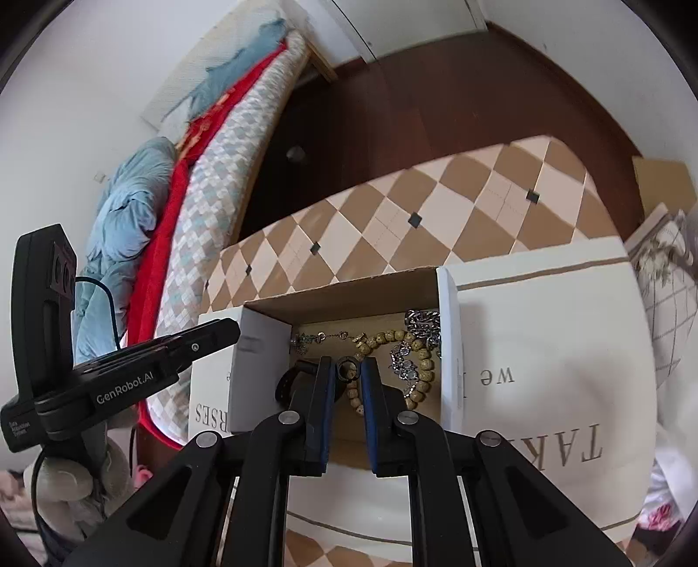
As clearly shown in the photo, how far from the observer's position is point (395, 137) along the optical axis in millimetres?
943

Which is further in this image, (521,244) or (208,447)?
(521,244)

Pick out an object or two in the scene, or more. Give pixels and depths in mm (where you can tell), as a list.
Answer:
- open cardboard box (447, 332): 136 mm
- wooden bead bracelet (419, 353)
- black watch (290, 380): 253 mm
- small dark ring (348, 370)

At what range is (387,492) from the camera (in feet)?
0.594

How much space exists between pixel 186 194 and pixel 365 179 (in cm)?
63.6

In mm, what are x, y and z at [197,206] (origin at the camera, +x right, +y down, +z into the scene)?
(-363, -220, 556)

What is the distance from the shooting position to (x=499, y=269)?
19.5cm

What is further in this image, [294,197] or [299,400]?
[294,197]

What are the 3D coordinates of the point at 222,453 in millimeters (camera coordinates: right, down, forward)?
(-37, 46, 63)

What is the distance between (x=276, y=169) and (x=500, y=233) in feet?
4.556

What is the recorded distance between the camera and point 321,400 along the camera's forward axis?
9.0cm

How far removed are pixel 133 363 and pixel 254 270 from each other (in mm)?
279

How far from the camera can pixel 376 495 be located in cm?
18.4

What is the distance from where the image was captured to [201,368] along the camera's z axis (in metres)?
0.364

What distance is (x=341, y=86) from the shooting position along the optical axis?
137.1 centimetres

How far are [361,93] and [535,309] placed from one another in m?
1.572

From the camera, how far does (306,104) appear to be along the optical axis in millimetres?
1505
